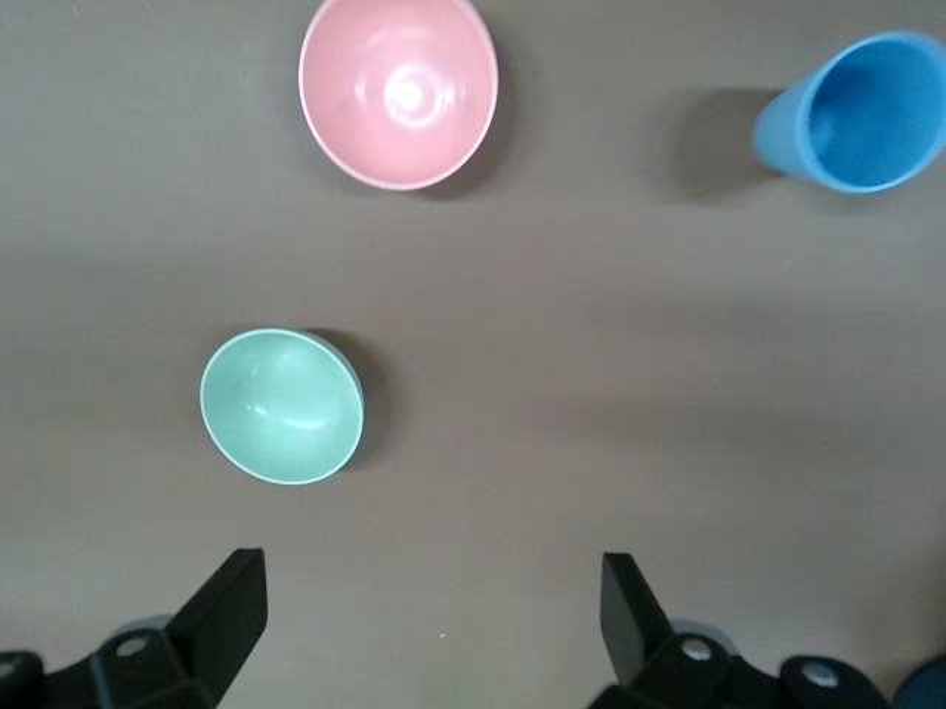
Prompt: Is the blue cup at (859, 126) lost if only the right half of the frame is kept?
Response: no

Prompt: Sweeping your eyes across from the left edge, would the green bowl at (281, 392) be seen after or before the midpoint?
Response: before

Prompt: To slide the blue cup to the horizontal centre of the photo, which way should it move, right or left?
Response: left

